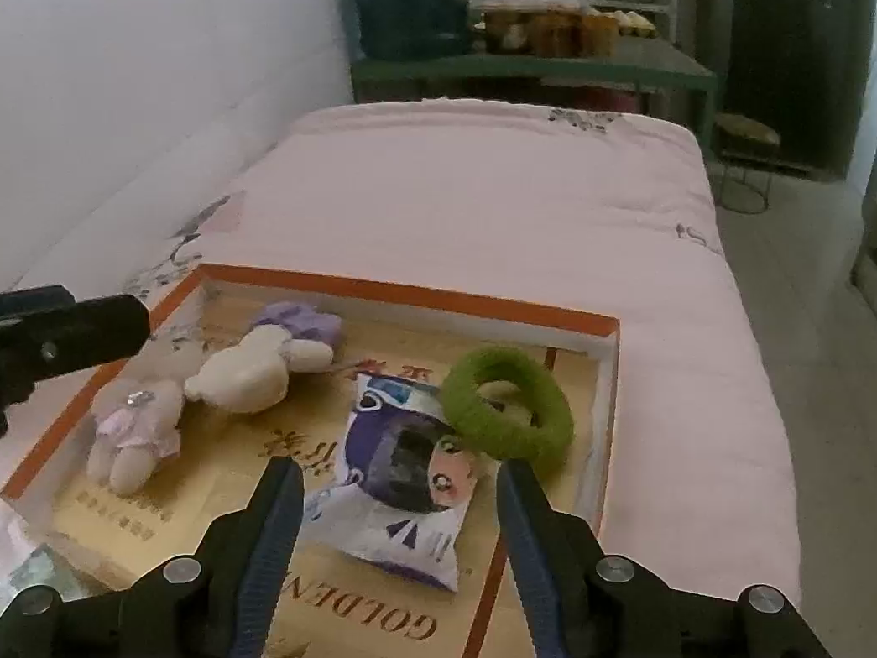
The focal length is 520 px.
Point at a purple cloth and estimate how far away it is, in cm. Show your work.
Location: (298, 319)
Edge pixels: (262, 312), (340, 330)
Span in pixels = sqrt((340 - 262)^2 + (330 - 312)^2) = 80 px
Real span ≈ 4.9 cm
Distance = focal length * real span / span in pixels = 520 * 4.9 / 80 = 31.9 cm
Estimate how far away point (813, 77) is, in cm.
142.7
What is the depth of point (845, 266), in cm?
121.0
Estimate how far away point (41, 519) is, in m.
0.24
